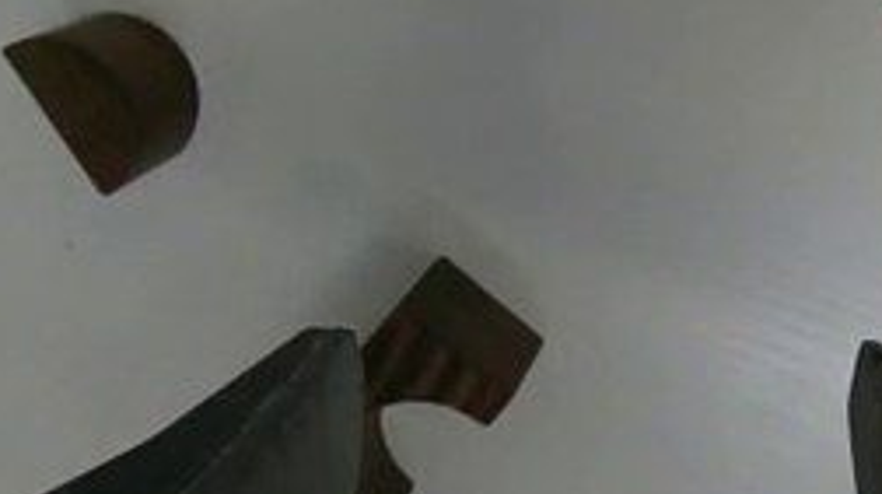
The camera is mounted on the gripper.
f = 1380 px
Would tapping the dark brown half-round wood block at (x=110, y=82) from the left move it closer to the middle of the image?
Yes.
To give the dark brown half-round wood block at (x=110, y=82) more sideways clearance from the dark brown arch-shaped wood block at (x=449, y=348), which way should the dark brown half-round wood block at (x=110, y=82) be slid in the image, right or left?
Left.
